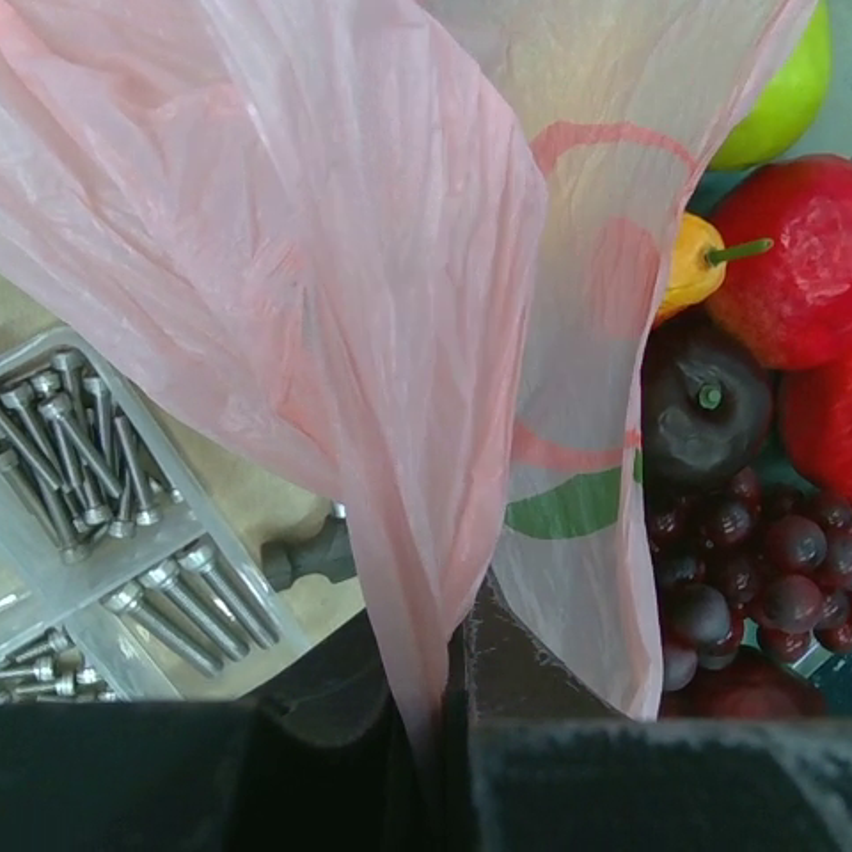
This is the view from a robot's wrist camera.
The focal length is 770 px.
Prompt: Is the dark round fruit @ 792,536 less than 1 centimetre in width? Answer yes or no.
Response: No

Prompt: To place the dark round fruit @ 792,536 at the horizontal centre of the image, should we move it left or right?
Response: Left

